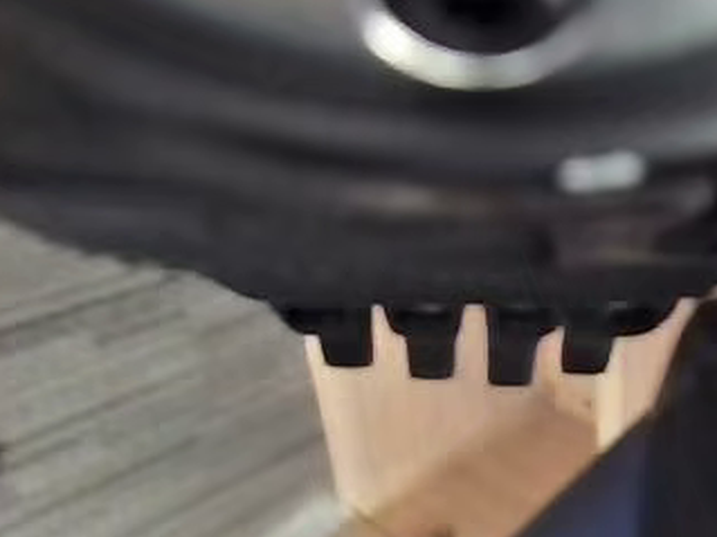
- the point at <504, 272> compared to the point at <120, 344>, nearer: The point at <504, 272>
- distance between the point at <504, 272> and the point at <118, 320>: 66 cm
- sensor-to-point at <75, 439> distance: 68 cm
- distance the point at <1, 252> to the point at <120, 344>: 13 cm
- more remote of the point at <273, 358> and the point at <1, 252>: The point at <273, 358>
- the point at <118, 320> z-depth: 68 cm
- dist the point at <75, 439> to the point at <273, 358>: 21 cm
